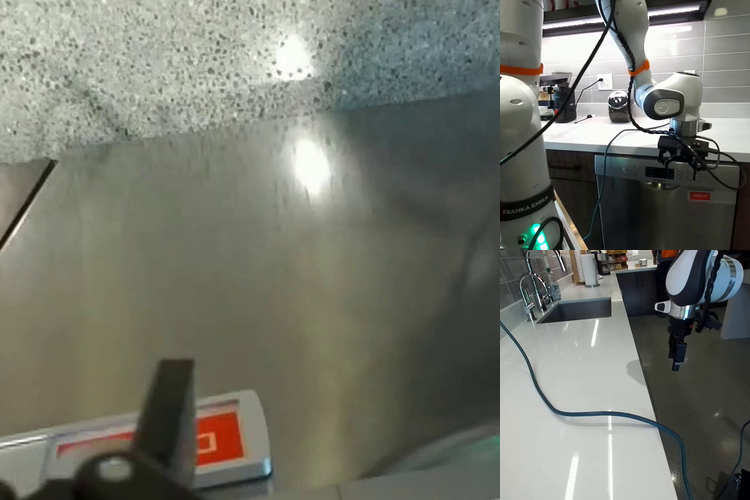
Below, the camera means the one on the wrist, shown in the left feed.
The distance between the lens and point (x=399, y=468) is 29.1 cm.
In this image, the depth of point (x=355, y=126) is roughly 79.3 cm.
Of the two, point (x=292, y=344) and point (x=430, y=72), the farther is point (x=430, y=72).
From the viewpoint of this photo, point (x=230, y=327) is 41.6 cm away.
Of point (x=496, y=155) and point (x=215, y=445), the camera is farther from point (x=496, y=155).
